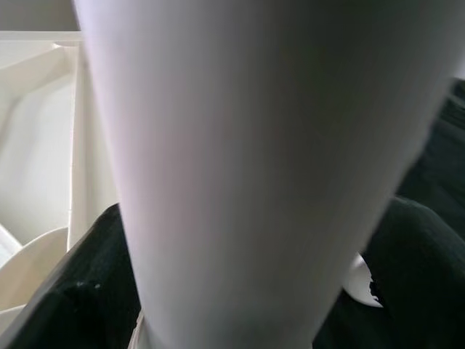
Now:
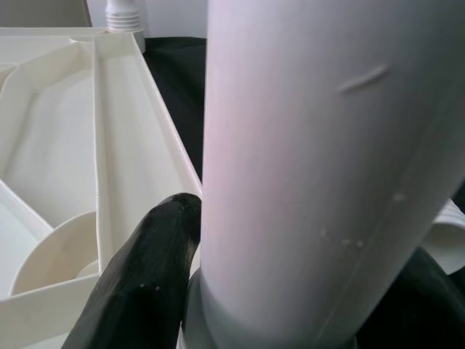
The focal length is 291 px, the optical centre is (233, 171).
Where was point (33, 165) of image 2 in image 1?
[8, 177]
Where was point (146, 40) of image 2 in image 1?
hidden
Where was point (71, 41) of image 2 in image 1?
[54, 46]
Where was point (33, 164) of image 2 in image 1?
[9, 176]
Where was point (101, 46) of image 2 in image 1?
[86, 51]
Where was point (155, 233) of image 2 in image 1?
on the gripper
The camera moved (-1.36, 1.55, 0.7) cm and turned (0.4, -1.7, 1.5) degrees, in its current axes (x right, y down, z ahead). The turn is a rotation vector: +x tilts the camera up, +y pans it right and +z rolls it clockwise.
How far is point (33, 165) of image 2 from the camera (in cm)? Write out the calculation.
Match in image 1: (8, 177)
Lens distortion: small
Without the rotation = (8, 177) rotated by (-0.4, 1.7, -1.5) degrees = (22, 185)
Parallax in y = 185 - 165 = 20 px
Pixels from centre = 185 - 171 = 14 px
Depth = (focal length * move down - pixels from centre * move ahead) / parallax = (291 * 1.55 - 14 * 0.7) / 20 = (451.05 - 9.8) / 20 = 441.25 / 20 = 22.1 cm
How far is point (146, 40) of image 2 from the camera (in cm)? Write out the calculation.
Match in image 1: hidden, so can't triangulate
Depth by eye: about 48.3 cm
